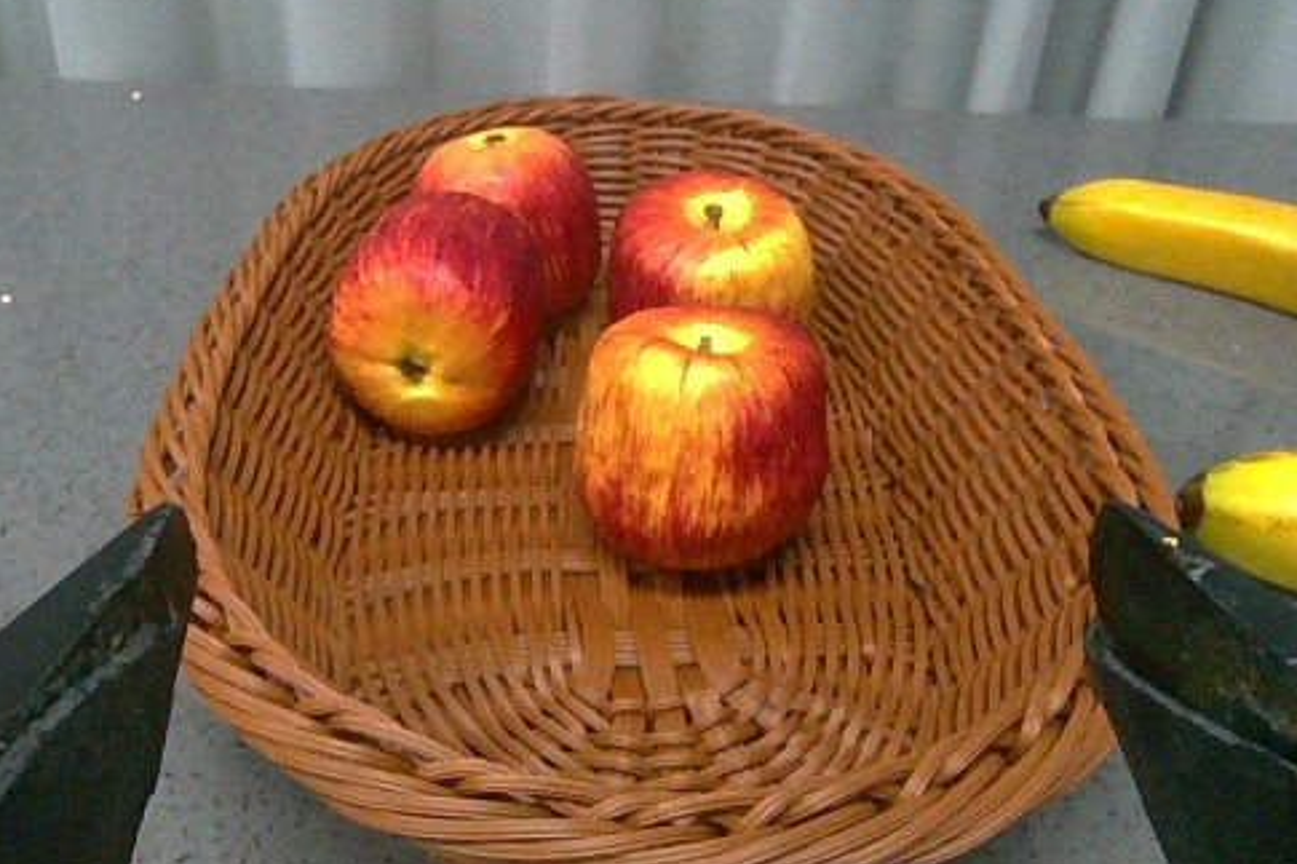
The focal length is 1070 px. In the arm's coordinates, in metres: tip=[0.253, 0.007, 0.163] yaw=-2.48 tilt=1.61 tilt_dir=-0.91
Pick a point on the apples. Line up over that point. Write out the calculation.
Apples: at (704, 434)
Where the gripper would land: below the image
Error right in the image ≈ 0.036 m
Error up in the image ≈ 0.132 m
Image right, in the arm's axes = (cos(yaw), sin(yaw)) = (cos(-2.48), sin(-2.48)) = (-0.789, -0.614)
Image up, in the arm's axes = (-sin(yaw), cos(yaw)) = (0.614, -0.789)
Move = error right * image right + error up * image up = 0.036 * (-0.789, -0.614) + 0.132 * (0.614, -0.789) = (0.053, -0.126) m
Target = tip + move = (0.253, 0.007) + (0.053, -0.126) = (0.306, -0.119) m
Distance to move = sqrt(0.053^2 + (-0.126)^2) = 0.137 m
Already lined up (within 0.02 m)? 0.137 >= 0.02, so no
